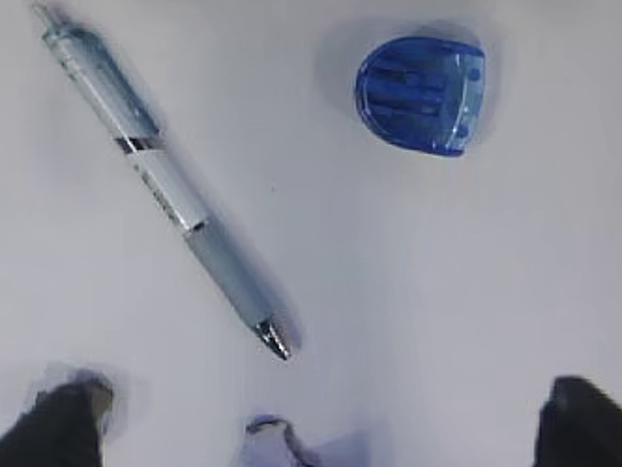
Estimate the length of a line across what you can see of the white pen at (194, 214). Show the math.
True size ≈ 14.6 cm
Edges: (46, 4), (289, 347)
Apparent size = √((289 - 46)² + (347 - 4)²) = 420 px
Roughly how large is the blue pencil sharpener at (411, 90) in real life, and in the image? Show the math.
True size ≈ 4.1 cm
Edges: (356, 79), (481, 105)
Apparent size = √((481 - 356)² + (105 - 79)²) = 128 px
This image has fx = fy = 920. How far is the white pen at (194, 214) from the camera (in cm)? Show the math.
Distance from the camera = focal length × true size / apparent size = 920 × 14.6 / 420 = 32.0 cm
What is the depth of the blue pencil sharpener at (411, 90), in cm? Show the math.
Distance from the camera = focal length × true size / apparent size = 920 × 4.1 / 128 = 29.5 cm
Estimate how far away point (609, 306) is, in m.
0.31
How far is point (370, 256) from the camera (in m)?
0.32
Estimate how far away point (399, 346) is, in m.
0.32
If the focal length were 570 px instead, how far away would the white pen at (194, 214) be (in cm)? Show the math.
Distance from the camera = focal length × true size / apparent size = 570 × 14.6 / 420 = 19.8 cm
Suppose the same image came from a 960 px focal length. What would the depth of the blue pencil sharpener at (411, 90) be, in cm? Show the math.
Distance from the camera = focal length × true size / apparent size = 960 × 4.1 / 128 = 30.7 cm
